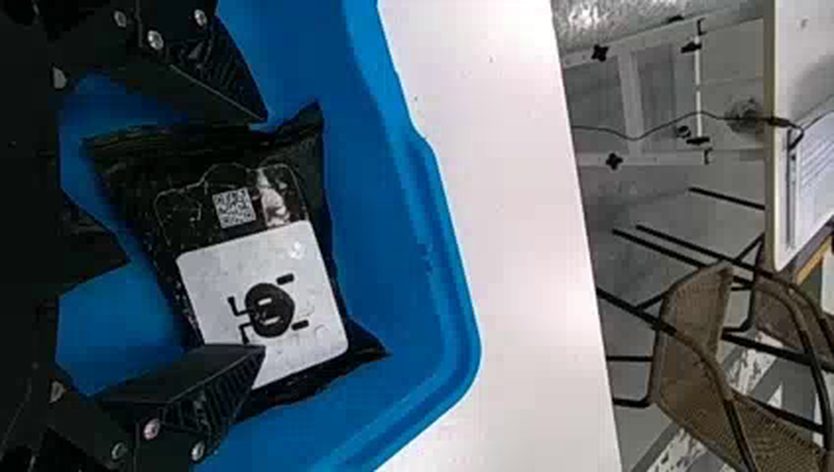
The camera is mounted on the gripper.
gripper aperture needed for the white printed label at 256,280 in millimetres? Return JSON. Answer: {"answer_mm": 55}
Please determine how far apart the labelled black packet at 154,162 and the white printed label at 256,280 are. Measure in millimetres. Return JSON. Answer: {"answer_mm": 61}
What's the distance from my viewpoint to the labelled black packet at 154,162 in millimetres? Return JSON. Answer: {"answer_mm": 166}
